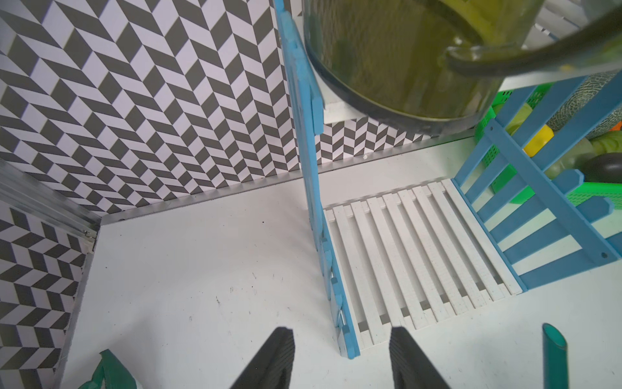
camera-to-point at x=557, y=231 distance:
27.1 centimetres
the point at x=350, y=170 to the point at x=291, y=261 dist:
22.1 centimetres
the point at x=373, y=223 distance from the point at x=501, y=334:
23.7 centimetres
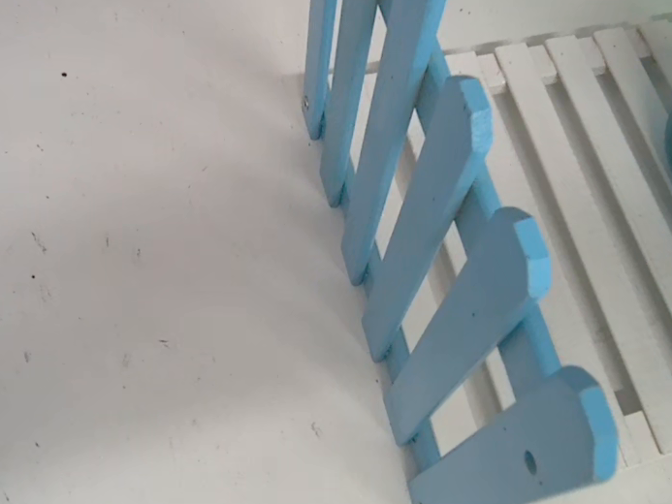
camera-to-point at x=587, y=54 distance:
38.9 centimetres
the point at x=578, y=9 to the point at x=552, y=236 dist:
15.6 centimetres
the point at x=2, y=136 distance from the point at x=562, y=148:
30.0 centimetres
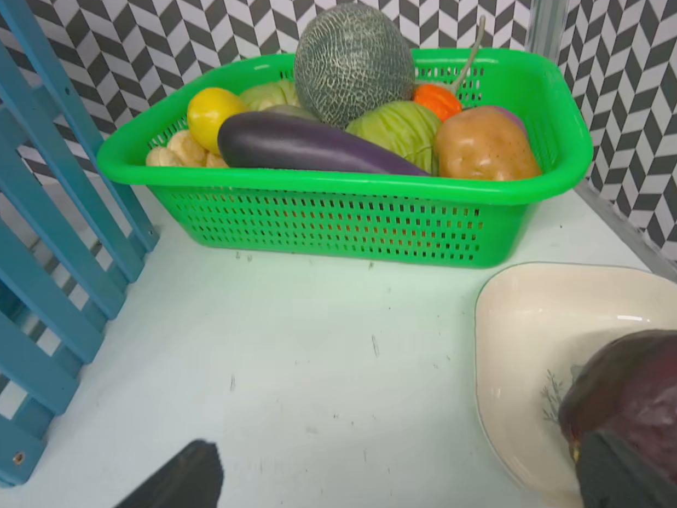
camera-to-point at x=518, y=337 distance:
23.4 centimetres
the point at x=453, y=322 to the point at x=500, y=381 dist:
5.1 centimetres
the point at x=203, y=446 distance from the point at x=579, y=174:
22.3 centimetres
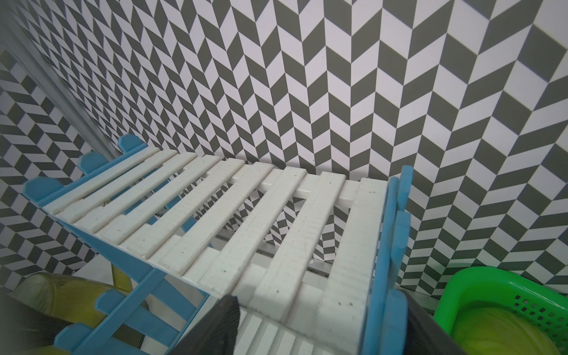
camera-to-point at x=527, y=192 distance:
20.5 centimetres
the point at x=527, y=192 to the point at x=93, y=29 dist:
59.9 centimetres
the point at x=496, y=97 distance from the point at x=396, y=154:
9.0 centimetres
